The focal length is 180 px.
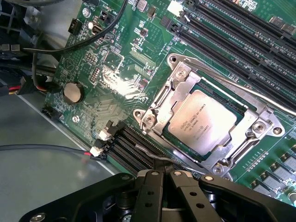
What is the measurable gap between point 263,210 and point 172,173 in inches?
2.03

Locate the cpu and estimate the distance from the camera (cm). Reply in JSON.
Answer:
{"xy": [201, 122], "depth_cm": 14.1}

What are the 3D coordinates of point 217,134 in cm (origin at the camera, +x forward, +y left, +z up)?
(14.0, -5.4, -1.7)

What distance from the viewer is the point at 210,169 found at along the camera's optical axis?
0.15 metres

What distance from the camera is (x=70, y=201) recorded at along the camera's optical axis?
0.08 meters

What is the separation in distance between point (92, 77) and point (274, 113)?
0.15 metres

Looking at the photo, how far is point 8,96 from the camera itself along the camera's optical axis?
186 mm

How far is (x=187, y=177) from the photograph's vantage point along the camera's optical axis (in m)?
0.11

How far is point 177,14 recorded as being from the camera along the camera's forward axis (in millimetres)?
124

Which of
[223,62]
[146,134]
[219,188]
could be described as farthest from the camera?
[146,134]

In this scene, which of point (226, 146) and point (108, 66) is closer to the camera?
point (226, 146)

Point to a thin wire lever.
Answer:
(222, 78)

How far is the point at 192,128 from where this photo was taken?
144 millimetres

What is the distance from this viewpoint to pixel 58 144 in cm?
17.4

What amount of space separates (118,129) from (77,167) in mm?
53

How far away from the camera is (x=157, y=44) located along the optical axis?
0.483 ft

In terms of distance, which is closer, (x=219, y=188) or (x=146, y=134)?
(x=219, y=188)

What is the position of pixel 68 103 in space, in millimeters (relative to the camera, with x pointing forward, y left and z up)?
(183, 80, 10)

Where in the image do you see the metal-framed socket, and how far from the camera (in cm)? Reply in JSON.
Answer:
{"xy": [159, 100], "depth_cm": 15.0}

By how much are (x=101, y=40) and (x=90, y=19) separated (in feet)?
0.07
